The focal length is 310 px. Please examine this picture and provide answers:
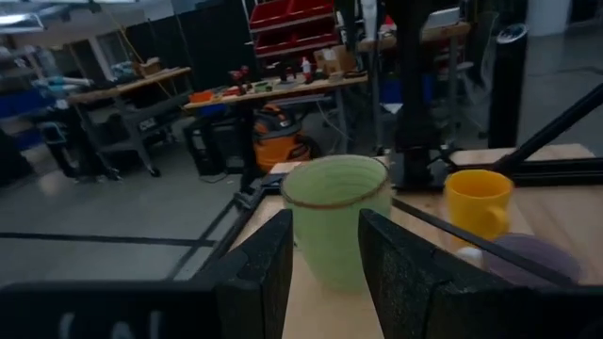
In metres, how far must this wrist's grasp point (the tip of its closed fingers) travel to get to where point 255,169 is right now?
2.876

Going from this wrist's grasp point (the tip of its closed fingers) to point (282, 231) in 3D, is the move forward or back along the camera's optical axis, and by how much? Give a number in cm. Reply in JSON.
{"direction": "back", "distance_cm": 2.4}

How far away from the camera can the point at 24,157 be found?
4021mm

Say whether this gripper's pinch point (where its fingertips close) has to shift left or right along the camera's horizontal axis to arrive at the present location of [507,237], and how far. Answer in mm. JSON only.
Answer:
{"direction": "right", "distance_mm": 229}

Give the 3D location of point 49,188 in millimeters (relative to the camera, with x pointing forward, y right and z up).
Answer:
(3712, -3125, -201)

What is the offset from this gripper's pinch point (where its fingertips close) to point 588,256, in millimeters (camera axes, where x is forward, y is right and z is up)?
(318, 393, -100)

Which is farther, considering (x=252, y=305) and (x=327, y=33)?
(x=327, y=33)

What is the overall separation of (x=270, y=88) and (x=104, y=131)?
199.3 cm

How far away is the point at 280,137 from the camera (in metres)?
2.592

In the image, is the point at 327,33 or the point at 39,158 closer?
the point at 327,33

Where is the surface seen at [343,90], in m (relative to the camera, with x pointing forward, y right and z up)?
(3.165, 0.414, 0.847)

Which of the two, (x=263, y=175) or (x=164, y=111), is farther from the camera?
(x=164, y=111)

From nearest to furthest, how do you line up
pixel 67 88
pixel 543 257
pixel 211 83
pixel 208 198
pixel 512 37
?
pixel 543 257 → pixel 512 37 → pixel 208 198 → pixel 67 88 → pixel 211 83

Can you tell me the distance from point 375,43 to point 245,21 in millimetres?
2408

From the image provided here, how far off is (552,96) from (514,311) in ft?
13.825

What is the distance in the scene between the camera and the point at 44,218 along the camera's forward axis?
9.803ft

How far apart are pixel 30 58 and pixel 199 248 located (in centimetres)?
430.4

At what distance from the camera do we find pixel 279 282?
0.245 feet

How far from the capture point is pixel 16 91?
412.3 centimetres

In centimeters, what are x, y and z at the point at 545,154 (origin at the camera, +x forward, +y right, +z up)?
(68.0, 54.4, 4.0)

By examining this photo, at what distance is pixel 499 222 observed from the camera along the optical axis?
42.7cm

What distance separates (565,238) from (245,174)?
264.6cm

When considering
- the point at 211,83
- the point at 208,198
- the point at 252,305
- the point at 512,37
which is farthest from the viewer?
the point at 211,83

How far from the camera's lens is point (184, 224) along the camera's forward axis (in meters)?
2.439

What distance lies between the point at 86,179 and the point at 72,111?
88.0 cm

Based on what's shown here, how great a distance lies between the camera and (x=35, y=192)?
369.8 cm

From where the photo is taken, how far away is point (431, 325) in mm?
60
